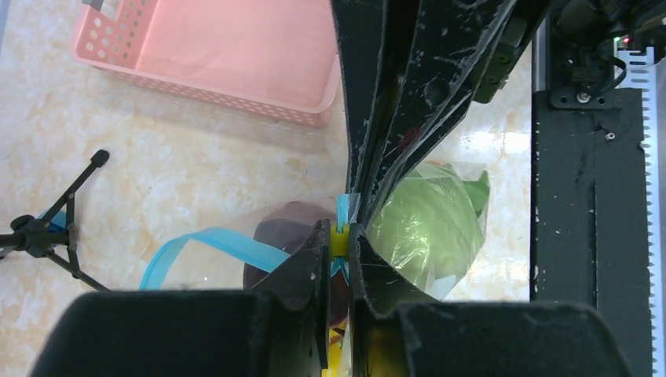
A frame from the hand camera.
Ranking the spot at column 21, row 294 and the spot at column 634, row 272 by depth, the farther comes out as the spot at column 21, row 294.
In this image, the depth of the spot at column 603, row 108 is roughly 15.0 inches.
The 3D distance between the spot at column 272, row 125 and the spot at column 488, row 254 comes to 11.7 inches.
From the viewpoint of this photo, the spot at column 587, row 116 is 15.2 inches away.
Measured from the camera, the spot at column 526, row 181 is 15.3 inches away.
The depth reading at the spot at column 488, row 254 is 15.1 inches.
